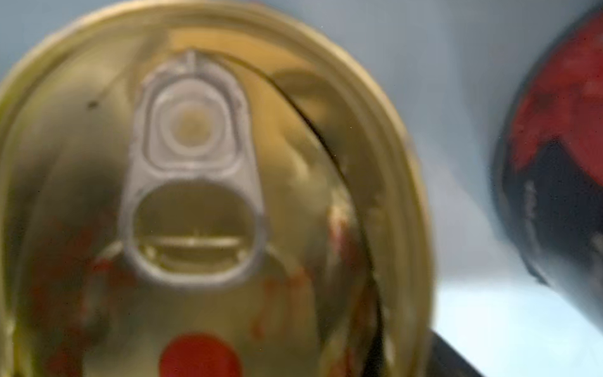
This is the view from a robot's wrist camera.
If you measured from the camera, would the spot at (x=3, y=360) or the spot at (x=346, y=46) be closer?
A. the spot at (x=346, y=46)
B. the spot at (x=3, y=360)
B
What's farther from the viewpoint: the spot at (x=539, y=307) or the spot at (x=26, y=343)?
A. the spot at (x=26, y=343)
B. the spot at (x=539, y=307)
B
what depth is the spot at (x=432, y=220) at
A. 116 millimetres
B. 181 millimetres
C. 74 millimetres
D. 48 millimetres
A
Could you work out the distance between the spot at (x=539, y=307) and the spot at (x=346, y=46)?
A. 83 millimetres
B. 58 millimetres
C. 41 millimetres
D. 118 millimetres
A
Guess how far the spot at (x=600, y=125) is from the lens.
A. 83 millimetres
B. 47 millimetres
A
Find the depth of the spot at (x=12, y=341).
A. 103 millimetres
B. 40 millimetres
C. 64 millimetres
D. 25 millimetres
C
